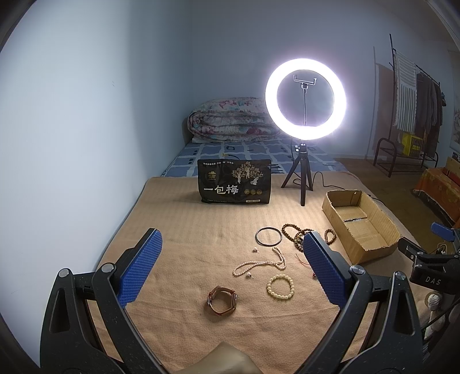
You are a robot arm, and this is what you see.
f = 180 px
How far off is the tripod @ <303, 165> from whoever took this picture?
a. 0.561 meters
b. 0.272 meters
a

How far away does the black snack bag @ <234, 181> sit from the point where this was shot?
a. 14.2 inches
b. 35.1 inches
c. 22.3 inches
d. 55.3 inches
c

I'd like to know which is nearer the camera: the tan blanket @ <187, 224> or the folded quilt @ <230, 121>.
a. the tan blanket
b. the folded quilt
a

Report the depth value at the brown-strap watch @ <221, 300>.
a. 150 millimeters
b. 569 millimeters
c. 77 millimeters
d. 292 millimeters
d

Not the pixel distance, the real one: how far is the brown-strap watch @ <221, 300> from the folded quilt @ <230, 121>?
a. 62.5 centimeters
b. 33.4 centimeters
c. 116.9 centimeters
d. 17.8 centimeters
c

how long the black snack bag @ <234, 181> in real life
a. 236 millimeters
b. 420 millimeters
a

